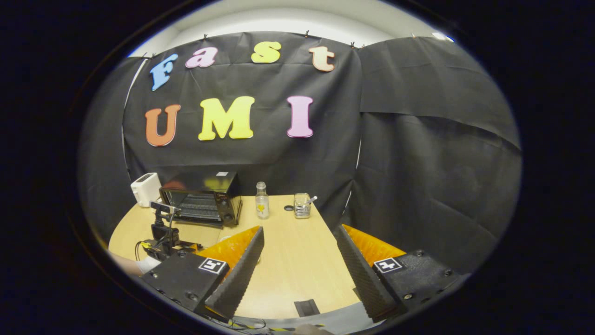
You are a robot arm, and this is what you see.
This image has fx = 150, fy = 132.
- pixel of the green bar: Not in the image.
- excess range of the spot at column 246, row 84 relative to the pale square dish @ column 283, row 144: Not in this picture.
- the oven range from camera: 67.5 centimeters.
